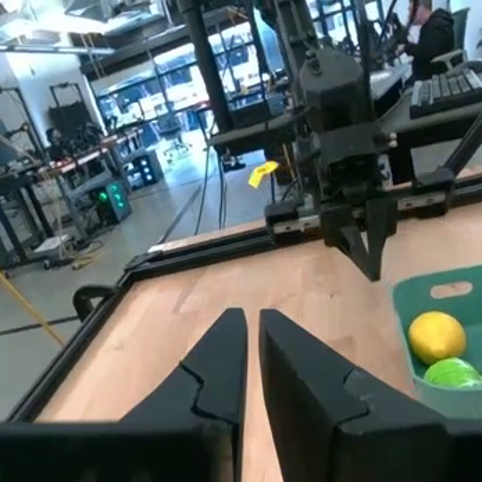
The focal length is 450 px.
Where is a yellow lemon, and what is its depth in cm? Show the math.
Position in the image: (436, 335)
Opposite edges: (409, 344), (462, 328)
Span in the image = √((462 - 409)² + (344 - 328)²) = 55 px
Real span ≈ 4.1 cm
Distance = focal length · real span / span in the image = 450 · 4.1 / 55 = 33.5 cm
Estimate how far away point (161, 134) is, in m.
5.134
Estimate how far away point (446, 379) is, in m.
0.298
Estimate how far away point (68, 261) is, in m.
4.338
